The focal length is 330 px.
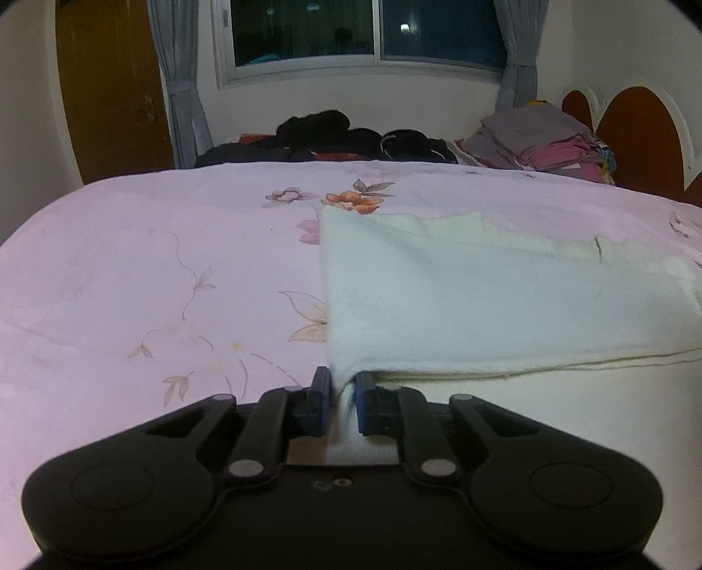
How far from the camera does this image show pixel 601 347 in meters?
0.16

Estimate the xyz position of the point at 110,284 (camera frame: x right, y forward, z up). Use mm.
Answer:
(-190, 216, 10)

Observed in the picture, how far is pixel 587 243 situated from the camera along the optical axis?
25.6 cm

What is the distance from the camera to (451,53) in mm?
1378

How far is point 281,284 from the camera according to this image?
8.29 inches

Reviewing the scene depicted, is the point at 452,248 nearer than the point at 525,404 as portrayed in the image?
No

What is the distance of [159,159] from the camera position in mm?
1631

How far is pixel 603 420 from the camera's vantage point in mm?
122

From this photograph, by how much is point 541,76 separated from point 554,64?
5.62 inches

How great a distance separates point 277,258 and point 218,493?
19.7cm

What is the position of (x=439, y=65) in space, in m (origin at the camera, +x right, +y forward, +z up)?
(0.528, 1.419, 1.286)

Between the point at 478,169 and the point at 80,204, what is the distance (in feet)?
1.98

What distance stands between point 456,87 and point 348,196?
5.554 ft

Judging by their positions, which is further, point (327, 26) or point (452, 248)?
point (327, 26)

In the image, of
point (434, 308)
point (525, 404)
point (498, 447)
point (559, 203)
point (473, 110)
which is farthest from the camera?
point (473, 110)

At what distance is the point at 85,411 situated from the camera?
0.13 m

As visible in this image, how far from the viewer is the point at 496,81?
4.712ft

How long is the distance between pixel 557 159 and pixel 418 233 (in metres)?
1.25

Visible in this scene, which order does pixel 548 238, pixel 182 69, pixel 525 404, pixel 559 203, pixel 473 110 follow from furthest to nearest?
pixel 473 110 → pixel 182 69 → pixel 559 203 → pixel 548 238 → pixel 525 404

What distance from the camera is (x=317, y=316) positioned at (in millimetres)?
188

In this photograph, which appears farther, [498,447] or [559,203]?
[559,203]

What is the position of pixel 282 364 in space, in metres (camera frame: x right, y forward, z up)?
(-0.031, 0.163, -0.034)

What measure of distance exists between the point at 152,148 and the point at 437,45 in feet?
5.80
